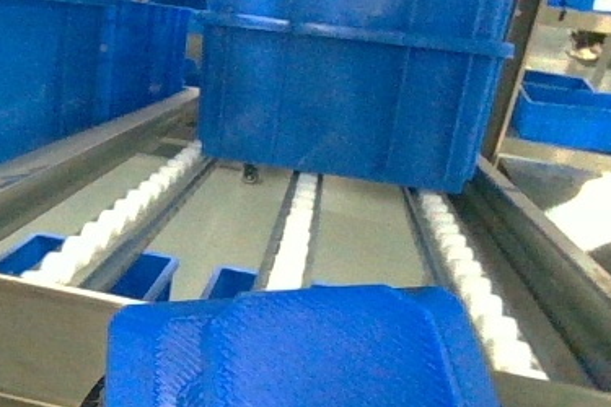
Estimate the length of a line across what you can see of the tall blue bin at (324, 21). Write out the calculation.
Actual span ≈ 32.4 cm
Opposite edges: (206, 13), (502, 34)
Span in pixels = sqrt((502 - 206)^2 + (34 - 13)^2) = 297 px
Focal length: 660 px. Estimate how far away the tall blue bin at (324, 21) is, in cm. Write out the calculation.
Distance = focal length * actual span / span in pixels = 660 * 32.4 / 297 = 72.0 cm
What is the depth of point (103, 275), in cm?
48.6
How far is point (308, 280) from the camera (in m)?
0.508
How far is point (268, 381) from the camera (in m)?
0.067
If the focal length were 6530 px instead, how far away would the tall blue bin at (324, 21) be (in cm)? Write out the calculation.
Distance = focal length * actual span / span in pixels = 6530 * 32.4 / 297 = 712.4 cm
